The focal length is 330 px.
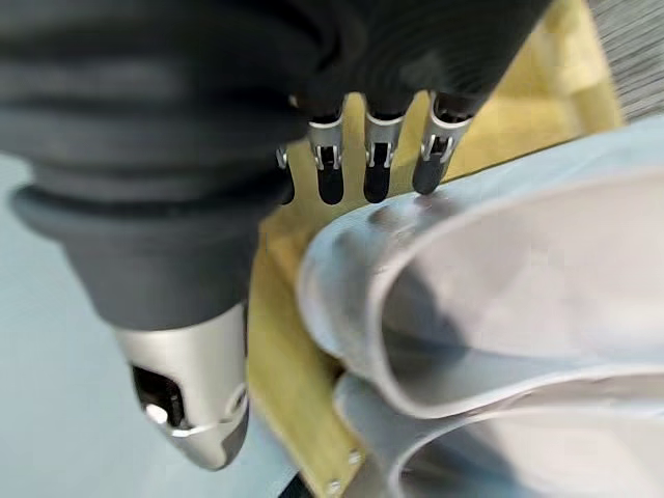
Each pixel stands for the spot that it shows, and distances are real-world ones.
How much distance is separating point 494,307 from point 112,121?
163 mm

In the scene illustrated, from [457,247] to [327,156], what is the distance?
0.073m

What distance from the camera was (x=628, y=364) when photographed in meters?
0.125

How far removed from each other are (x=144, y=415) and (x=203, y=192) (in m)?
0.220

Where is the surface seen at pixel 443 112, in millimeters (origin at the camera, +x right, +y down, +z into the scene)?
(42, -51, 109)

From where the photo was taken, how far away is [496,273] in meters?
0.152

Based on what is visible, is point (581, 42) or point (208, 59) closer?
point (208, 59)

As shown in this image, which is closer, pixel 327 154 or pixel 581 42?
pixel 327 154

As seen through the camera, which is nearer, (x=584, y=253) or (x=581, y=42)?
(x=584, y=253)

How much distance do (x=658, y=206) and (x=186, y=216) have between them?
0.167 meters

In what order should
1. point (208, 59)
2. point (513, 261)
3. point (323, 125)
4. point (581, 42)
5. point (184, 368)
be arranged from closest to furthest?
point (208, 59) < point (184, 368) < point (323, 125) < point (513, 261) < point (581, 42)

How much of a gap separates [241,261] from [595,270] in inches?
5.90

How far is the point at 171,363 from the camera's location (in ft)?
0.213

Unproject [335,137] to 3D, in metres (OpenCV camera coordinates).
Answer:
(0.007, -0.051, 0.131)

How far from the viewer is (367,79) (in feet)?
0.221

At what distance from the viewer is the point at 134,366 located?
6.8cm

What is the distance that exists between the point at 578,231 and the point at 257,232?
0.139m

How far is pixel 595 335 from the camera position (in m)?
0.136

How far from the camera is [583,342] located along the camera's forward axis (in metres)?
0.137

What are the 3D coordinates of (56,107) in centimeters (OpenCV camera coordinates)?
(-3.3, -2.0, 4.0)

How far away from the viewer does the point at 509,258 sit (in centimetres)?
14.8

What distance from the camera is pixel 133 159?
0.044 metres

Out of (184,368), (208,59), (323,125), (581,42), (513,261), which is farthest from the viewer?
(581,42)
